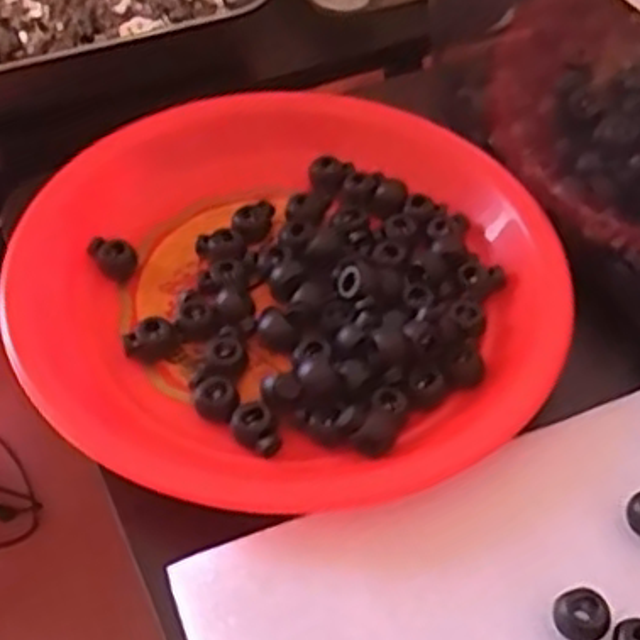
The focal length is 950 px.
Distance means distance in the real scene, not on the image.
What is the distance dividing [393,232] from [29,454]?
0.86 meters

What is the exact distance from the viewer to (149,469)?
0.34 m

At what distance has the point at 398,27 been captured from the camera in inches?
21.71

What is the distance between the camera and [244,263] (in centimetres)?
41.9

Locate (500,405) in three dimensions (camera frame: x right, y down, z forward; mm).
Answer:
(68, 32, 362)

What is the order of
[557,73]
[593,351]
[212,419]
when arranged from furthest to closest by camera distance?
[557,73] → [593,351] → [212,419]

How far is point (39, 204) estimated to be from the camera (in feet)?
1.38

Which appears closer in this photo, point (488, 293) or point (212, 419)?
point (212, 419)

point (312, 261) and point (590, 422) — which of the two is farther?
point (312, 261)

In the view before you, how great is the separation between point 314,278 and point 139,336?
0.08 m

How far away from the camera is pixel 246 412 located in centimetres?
36.6

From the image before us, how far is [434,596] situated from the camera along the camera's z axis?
0.32 metres

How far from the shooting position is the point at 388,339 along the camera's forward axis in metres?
0.37

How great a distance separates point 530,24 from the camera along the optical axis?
0.50 meters

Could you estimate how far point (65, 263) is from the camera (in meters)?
0.41

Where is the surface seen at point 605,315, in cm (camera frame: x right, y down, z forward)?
(12.0, -0.2, 40.5)

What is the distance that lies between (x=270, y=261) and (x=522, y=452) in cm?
13.5

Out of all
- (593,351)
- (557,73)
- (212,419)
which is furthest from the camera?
(557,73)

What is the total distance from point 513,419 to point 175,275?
163 mm

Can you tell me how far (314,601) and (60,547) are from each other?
3.038 ft

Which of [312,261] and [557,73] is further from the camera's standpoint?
[557,73]

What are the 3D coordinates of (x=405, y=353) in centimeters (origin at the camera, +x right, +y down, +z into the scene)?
(3.3, 1.3, 37.5)

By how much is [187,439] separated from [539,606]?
0.14 metres
